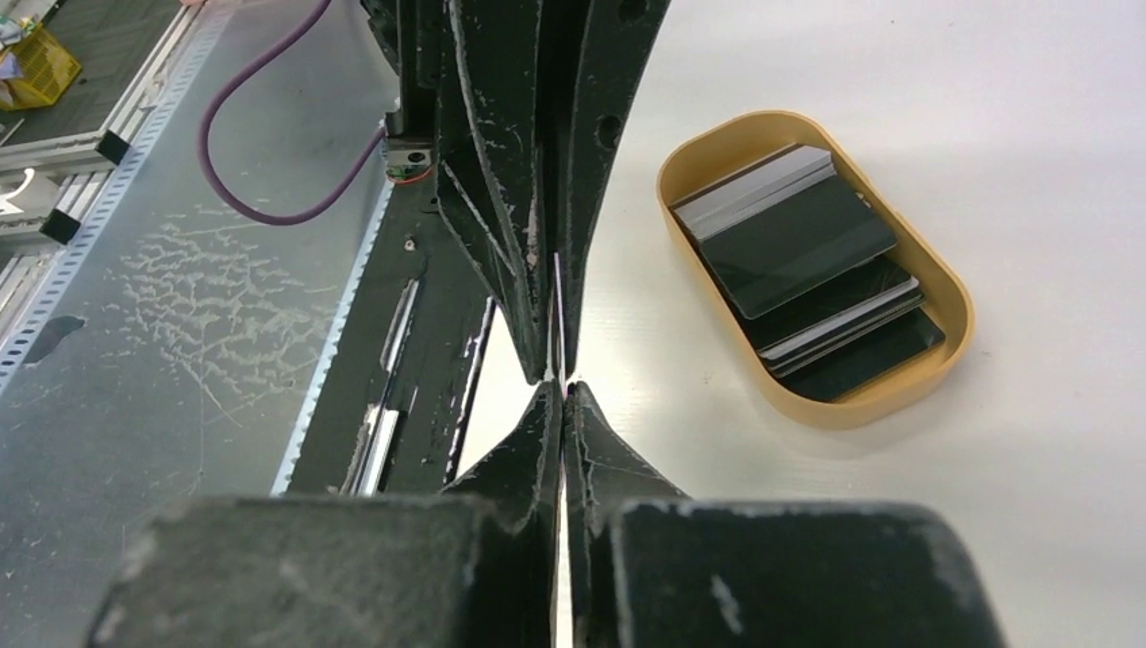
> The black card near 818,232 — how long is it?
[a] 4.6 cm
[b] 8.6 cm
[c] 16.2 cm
b
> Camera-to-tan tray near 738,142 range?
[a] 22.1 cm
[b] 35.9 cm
b
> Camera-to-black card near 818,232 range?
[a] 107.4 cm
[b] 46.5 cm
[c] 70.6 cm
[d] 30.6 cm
d
